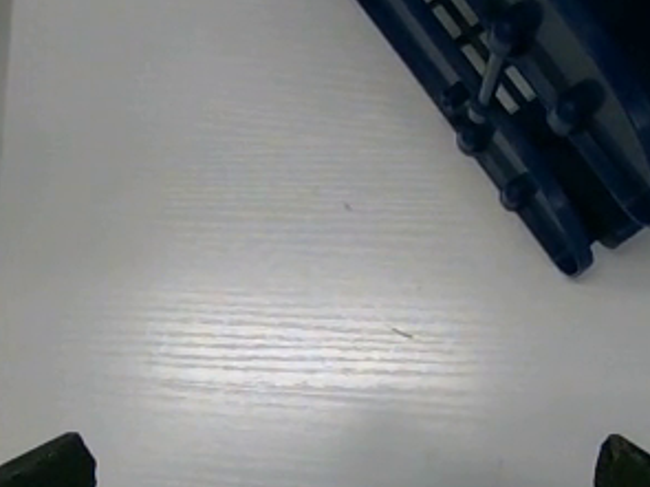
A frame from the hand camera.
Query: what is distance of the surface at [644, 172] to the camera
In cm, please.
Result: Around 23 centimetres.
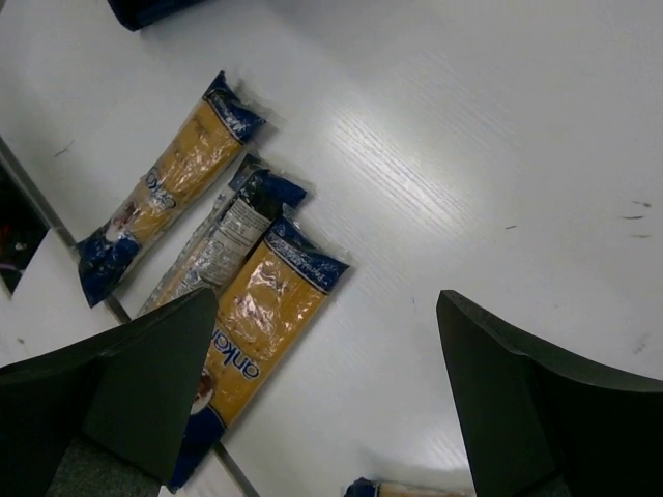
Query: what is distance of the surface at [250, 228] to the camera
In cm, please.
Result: Around 38 centimetres.
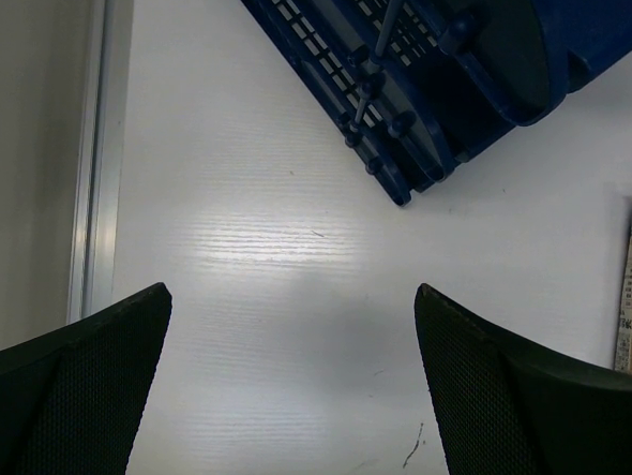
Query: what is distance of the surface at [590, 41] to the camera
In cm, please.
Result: Around 14 centimetres.
